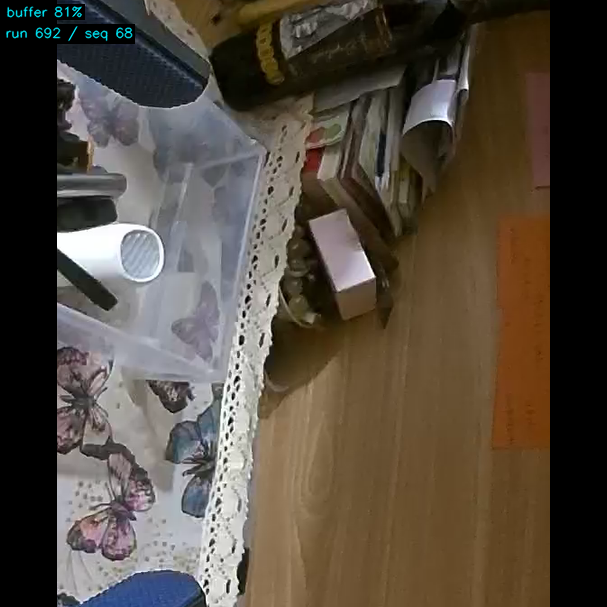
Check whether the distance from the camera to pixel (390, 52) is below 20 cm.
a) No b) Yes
a) No
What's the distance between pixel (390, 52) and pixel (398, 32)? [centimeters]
1.9 cm
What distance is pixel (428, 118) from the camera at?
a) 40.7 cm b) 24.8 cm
a) 40.7 cm
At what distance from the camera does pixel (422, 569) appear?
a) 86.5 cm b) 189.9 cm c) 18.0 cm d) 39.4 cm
d) 39.4 cm
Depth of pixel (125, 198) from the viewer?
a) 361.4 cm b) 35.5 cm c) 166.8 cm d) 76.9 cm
b) 35.5 cm
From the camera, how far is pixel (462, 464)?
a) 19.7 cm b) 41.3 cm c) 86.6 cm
b) 41.3 cm
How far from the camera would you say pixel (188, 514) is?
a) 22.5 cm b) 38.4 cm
b) 38.4 cm
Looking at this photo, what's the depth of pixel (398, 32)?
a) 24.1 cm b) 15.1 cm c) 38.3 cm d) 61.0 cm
c) 38.3 cm
